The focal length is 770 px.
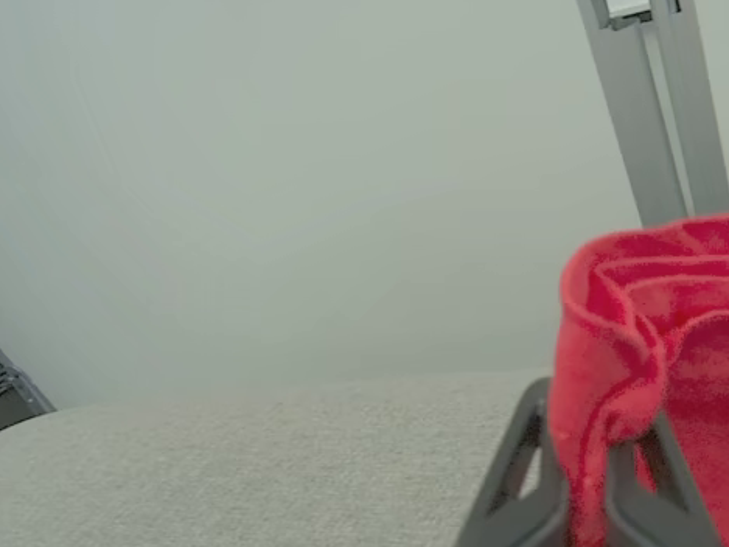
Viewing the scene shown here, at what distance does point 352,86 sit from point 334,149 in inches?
2.64

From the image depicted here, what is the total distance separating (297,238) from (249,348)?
0.660 ft

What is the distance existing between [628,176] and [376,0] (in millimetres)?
238

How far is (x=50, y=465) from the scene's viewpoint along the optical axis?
1.739 feet

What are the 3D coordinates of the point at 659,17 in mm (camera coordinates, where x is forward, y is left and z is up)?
(520, -204, 180)

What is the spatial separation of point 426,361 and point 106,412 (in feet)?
1.119

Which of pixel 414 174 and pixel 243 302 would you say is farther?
pixel 243 302

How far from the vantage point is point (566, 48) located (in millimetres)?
568

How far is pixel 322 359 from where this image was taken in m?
0.906

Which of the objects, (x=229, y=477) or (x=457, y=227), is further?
(x=457, y=227)

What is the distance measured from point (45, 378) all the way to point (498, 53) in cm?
89.8

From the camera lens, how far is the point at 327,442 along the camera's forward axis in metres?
0.411

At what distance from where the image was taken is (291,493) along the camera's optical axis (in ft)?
1.243

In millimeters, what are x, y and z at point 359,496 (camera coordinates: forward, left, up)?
(352, 2, -101)

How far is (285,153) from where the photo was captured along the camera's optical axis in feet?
2.494

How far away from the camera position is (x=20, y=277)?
1.097 meters

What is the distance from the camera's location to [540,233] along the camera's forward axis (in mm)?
664

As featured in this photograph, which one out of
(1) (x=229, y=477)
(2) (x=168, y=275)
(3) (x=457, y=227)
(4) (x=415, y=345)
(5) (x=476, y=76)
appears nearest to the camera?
(1) (x=229, y=477)

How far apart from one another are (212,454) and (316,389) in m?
0.068

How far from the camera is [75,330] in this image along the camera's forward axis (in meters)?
1.116

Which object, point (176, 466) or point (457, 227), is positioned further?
point (457, 227)

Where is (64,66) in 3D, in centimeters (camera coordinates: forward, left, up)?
(83.9, 27.8, 19.6)

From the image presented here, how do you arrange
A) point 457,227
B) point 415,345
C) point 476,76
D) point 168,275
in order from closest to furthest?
1. point 476,76
2. point 457,227
3. point 415,345
4. point 168,275
